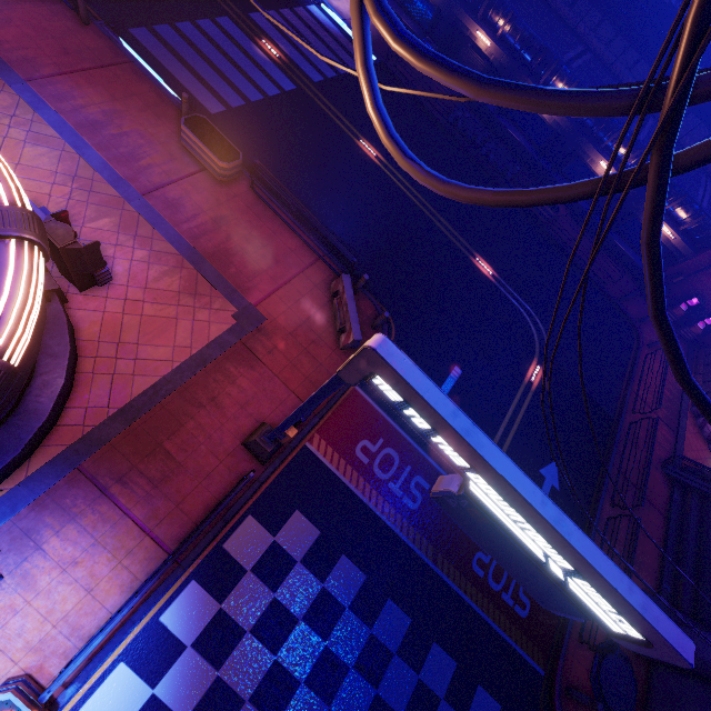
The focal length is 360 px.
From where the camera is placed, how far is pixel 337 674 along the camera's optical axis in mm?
8945

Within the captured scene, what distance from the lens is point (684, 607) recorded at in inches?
535

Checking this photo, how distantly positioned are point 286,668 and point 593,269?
24.1m

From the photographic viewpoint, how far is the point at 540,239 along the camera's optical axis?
2048 centimetres

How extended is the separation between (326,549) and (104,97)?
642 inches

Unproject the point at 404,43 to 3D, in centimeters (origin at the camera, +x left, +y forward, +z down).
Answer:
(-49, 349, -306)

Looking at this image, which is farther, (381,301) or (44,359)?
(381,301)

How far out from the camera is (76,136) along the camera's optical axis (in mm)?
11164

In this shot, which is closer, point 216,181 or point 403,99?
point 216,181

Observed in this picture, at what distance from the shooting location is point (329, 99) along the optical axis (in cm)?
1734

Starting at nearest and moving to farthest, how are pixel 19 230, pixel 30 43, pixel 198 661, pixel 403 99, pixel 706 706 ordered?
pixel 19 230, pixel 198 661, pixel 706 706, pixel 30 43, pixel 403 99

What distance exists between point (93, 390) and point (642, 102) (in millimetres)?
11099

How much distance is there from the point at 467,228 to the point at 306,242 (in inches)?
362

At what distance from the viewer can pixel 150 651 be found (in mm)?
7742

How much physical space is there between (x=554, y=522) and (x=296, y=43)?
23.0 m

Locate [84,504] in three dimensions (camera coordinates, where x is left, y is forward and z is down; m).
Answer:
(6.12, 8.04, 3.38)

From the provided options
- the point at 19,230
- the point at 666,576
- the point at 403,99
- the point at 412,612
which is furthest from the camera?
the point at 403,99

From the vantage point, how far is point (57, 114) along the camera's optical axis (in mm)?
11164

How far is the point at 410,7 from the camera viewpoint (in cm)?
2175

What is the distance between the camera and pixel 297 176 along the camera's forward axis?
48.0 feet

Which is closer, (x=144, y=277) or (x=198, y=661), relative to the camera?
(x=198, y=661)

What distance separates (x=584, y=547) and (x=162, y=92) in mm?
17903

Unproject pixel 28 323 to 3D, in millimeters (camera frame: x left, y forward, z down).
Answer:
(4702, 5109, -455)
